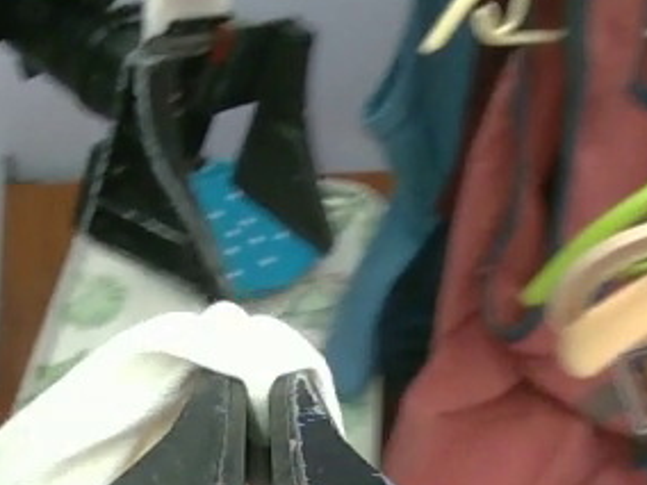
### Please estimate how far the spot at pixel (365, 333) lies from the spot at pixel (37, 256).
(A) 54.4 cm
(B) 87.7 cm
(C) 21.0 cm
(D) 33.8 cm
D

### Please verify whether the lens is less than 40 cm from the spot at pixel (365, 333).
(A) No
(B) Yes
A

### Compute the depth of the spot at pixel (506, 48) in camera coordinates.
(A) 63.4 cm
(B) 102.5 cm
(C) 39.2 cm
A

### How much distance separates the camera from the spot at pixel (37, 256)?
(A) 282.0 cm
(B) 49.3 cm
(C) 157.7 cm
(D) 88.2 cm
D

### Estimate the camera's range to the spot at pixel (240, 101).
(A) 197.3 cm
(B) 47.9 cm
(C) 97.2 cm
B

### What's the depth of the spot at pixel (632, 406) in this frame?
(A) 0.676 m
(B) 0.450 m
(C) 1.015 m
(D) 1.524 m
A

